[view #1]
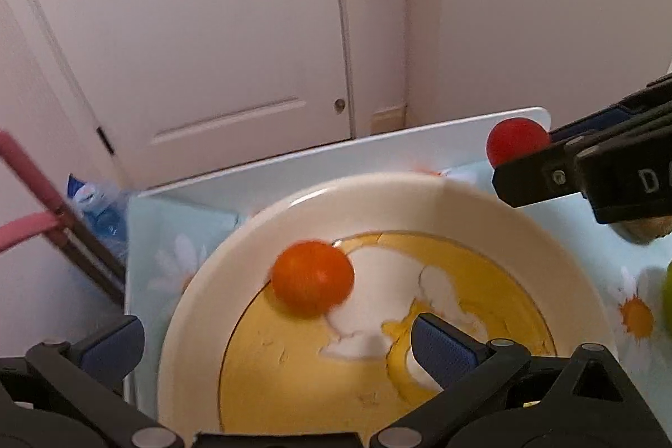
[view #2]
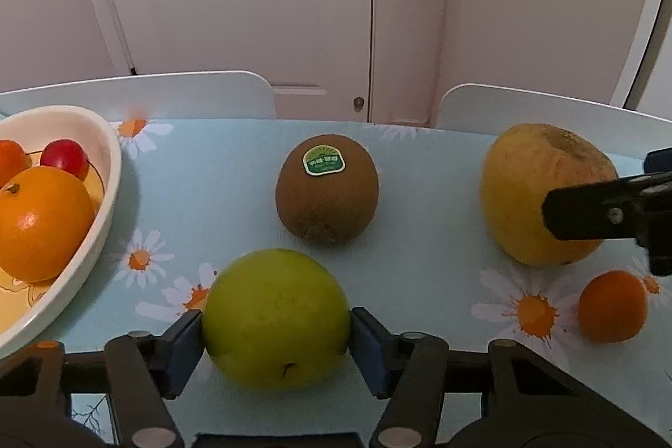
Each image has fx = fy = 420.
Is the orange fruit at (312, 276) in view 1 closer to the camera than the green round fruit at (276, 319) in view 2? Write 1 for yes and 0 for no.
0
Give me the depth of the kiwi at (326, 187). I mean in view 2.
approx. 18.5 centimetres
